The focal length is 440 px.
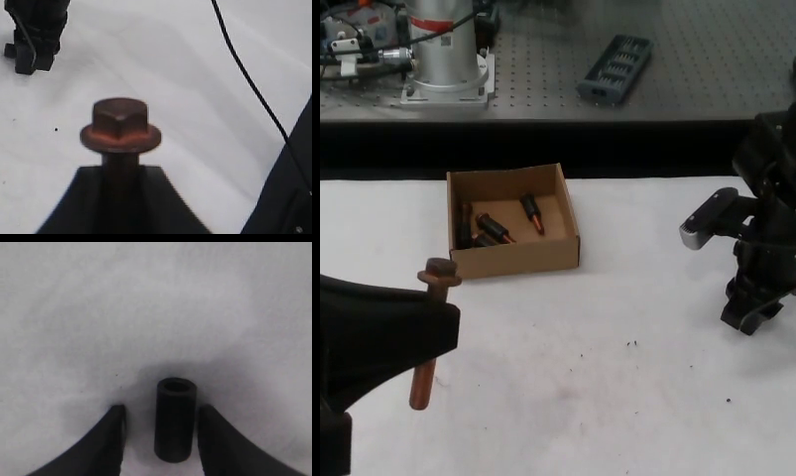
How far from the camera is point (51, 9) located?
446 mm

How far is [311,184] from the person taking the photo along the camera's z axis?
2.012 feet

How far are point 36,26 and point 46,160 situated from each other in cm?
14.4

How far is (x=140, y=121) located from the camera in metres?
0.103

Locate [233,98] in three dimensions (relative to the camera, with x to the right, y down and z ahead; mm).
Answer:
(115, -29, 671)

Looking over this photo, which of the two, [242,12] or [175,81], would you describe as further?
[242,12]

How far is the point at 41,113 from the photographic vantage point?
50.1 centimetres

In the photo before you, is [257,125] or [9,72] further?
[257,125]

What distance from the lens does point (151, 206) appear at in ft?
0.312

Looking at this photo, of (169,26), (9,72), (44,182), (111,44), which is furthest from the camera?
(169,26)

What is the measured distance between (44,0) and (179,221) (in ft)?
1.278

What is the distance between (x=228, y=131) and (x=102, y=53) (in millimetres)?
206

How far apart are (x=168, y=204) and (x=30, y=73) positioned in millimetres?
465

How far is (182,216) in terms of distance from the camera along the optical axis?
0.299 ft

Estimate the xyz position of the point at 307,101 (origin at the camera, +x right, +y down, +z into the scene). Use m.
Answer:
(0.247, -0.027, 0.748)

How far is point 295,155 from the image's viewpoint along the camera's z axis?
0.632m

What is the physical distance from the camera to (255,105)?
679mm

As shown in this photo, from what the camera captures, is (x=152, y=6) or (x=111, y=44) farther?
(x=152, y=6)

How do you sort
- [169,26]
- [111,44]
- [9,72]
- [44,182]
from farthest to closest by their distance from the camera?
1. [169,26]
2. [111,44]
3. [9,72]
4. [44,182]

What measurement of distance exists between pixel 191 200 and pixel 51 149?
166 mm

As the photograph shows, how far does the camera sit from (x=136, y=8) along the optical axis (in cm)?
73.4

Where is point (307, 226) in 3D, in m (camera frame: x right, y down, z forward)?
(0.170, 0.122, 0.531)

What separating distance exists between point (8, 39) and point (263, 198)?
381 mm
